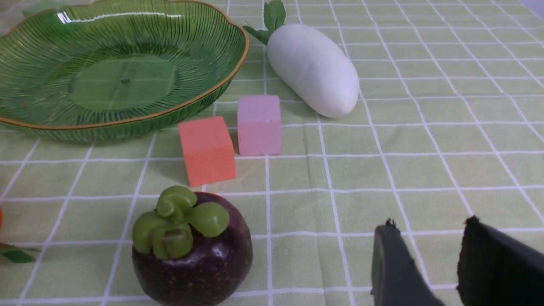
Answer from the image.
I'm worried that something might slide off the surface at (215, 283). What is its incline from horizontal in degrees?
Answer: 73
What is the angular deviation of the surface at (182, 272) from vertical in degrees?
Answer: 32
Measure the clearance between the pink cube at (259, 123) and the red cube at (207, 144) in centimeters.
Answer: 1.0
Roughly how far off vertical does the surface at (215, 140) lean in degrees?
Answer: 85
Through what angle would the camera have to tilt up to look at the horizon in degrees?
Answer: 43
